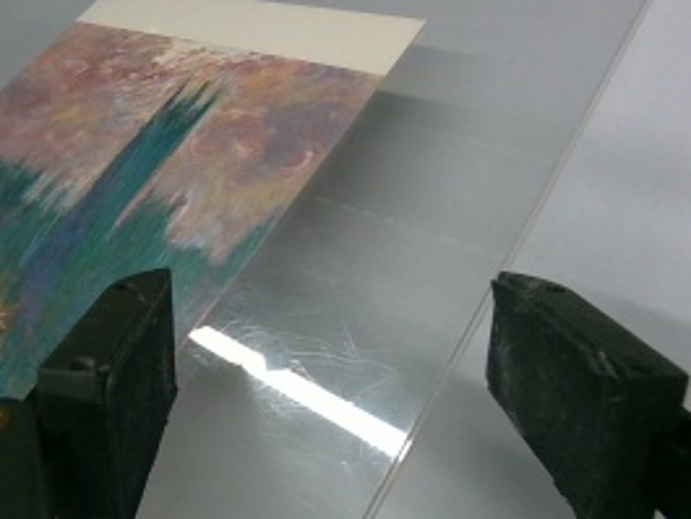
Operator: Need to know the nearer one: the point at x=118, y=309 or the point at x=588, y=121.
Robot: the point at x=118, y=309
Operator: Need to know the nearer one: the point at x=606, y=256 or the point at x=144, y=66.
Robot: the point at x=606, y=256
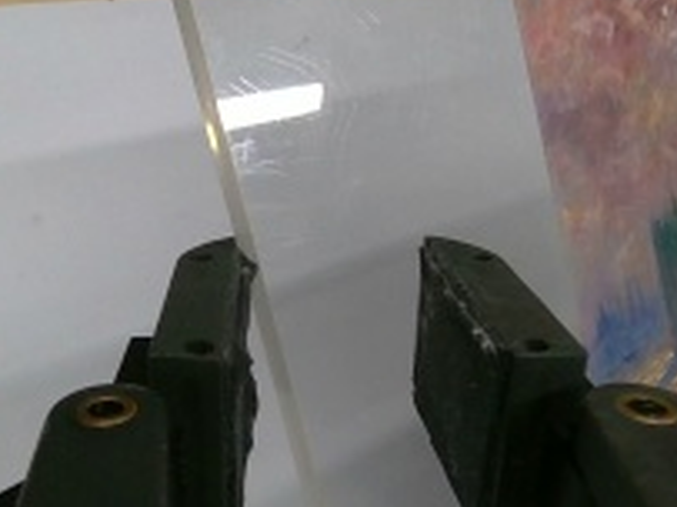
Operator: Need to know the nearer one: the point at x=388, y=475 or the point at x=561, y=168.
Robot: the point at x=388, y=475
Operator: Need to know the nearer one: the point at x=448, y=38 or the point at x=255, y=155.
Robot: the point at x=255, y=155
